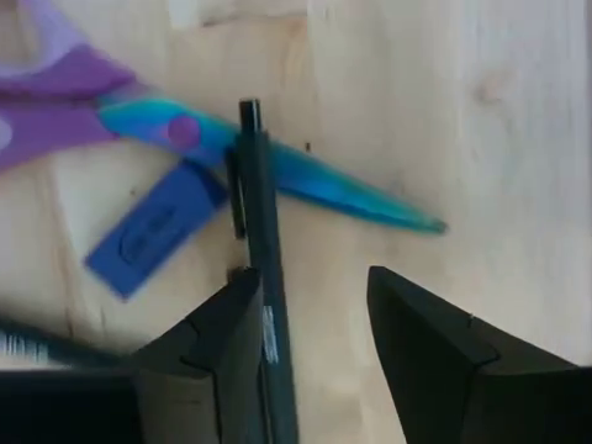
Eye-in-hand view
Quick check: how far is the purple-handled scissors near (42, 99) from the black pen near (259, 234)? Tell me briefly. -> Looks like 77 mm.
Quick check: how far is the spot at pixel (439, 90) from the spot at pixel (382, 230)? Tell me briefly. -> Looks like 49 mm.
Quick check: how far is the spot at pixel (523, 234) from the spot at pixel (354, 405)? Tell me briefly. -> Looks like 84 mm.
Quick check: how far is the spot at pixel (42, 106) from the spot at pixel (243, 410)? Tell me briefly. -> Looks like 105 mm.
What distance separates the purple-handled scissors near (42, 99) from the camera? Tell me briefly. -> About 118 mm from the camera.
i need the depth for the black pen near (259, 234)
Tell me briefly. -> Approximately 123 mm.
Distance of the spot at pixel (318, 109) from the lens? Tell me briefly. -> It's about 131 mm away.
